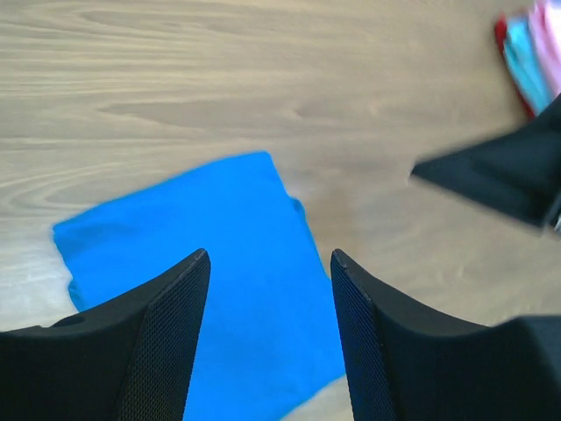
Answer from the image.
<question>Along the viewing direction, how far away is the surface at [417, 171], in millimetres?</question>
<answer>221 millimetres.</answer>
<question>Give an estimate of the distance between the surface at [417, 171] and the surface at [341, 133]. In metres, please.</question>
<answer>0.179 metres.</answer>
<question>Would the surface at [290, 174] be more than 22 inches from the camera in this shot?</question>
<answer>No.</answer>
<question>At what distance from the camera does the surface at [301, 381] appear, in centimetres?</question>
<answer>31.0 centimetres.</answer>
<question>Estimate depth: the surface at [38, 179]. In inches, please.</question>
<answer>10.9 inches.</answer>
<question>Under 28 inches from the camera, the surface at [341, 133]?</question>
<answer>Yes.</answer>
